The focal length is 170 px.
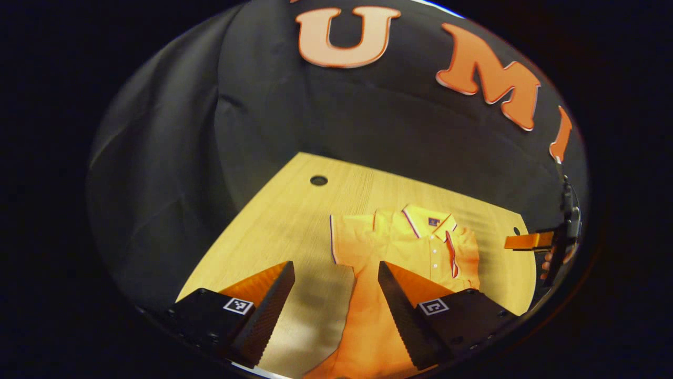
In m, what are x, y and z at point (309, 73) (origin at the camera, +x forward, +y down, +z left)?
(0.382, -0.411, 0.082)

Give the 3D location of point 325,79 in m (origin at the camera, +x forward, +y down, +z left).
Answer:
(0.389, -0.385, 0.033)

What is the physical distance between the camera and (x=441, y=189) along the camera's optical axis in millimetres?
521

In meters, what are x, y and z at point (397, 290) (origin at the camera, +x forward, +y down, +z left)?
(0.093, 0.076, -0.043)

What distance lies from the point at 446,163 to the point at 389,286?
54.0 cm

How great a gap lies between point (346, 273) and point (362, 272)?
0.03 meters

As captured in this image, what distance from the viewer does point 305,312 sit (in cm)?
22.4

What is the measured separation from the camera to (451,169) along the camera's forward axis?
0.49 m

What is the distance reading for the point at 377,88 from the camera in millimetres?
377

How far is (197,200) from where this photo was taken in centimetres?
53.0

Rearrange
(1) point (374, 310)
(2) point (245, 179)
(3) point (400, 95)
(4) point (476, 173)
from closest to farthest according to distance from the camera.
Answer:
1. (1) point (374, 310)
2. (3) point (400, 95)
3. (4) point (476, 173)
4. (2) point (245, 179)

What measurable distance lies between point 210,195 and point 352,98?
0.70 m

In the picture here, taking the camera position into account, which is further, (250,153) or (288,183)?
(250,153)

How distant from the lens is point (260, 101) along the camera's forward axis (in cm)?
48.4

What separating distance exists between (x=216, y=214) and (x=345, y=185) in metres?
0.61

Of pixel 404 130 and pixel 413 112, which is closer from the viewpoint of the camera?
pixel 413 112

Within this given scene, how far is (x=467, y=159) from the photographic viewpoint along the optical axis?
0.43 meters

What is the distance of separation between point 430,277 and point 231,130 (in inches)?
33.48

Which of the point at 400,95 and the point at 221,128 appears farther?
the point at 221,128

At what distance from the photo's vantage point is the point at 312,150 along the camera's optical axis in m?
0.62

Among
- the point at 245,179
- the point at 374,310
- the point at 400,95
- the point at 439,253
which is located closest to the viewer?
the point at 374,310

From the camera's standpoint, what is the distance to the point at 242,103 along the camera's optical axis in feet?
1.62

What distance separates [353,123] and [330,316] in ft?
1.87
